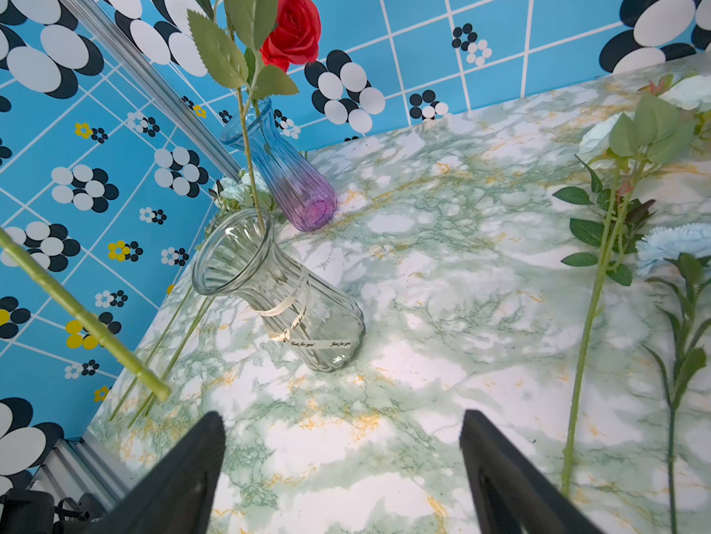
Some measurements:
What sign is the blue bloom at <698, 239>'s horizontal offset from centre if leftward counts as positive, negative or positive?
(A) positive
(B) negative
B
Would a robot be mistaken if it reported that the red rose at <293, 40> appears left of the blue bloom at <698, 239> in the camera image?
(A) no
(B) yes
A
